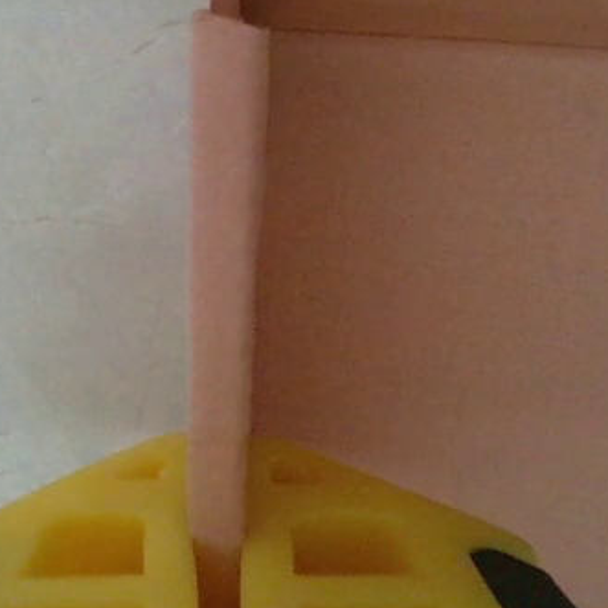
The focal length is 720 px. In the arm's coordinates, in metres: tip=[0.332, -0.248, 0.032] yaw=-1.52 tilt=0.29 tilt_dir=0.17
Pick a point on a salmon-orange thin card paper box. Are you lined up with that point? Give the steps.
Salmon-orange thin card paper box: pixel (502, 39)
Where the gripper would land: (220, 428)
Gap right in the picture ~ 0.036 m
Gap up in the picture ~ 0.055 m
Picture right, in the arm's axes = (cos(yaw), sin(yaw)) = (cos(-1.52), sin(-1.52)) = (0.051, -0.999)
Picture up, in the arm's axes = (-sin(yaw), cos(yaw)) = (0.999, 0.051)
Move = gap right * picture right + gap up * picture up = 0.036 * (0.051, -0.999) + 0.055 * (0.999, 0.051) = (0.057, -0.033) m
New position = tip + move = (0.332, -0.248) + (0.057, -0.033) = (0.389, -0.281) m
Distance to move = sqrt(0.057**2 + (-0.033)**2) = 0.066 m
Lined up (within 0.02 m)? 0.066 >= 0.02, so no
